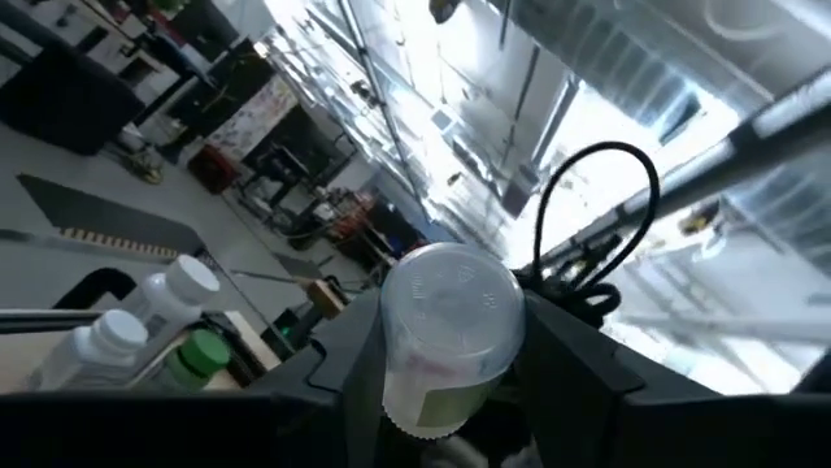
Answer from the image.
**width check, the cap at pixel column 191, row 280 vs 2 cm: is it wider
True or false?**
True

**depth of the white bottle at pixel column 165, row 300
Use cm.**
About 40.5 cm

**Measure the white bottle at pixel column 165, row 300 to the cap at pixel column 191, row 280, straight line. Use cm.**
About 3.0 cm

**Looking at this photo, what's the depth of the cap at pixel column 191, row 280? Use cm.**
About 41.2 cm

